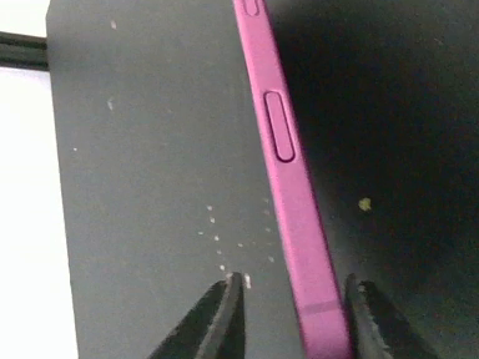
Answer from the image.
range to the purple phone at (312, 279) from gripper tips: 0.6 inches
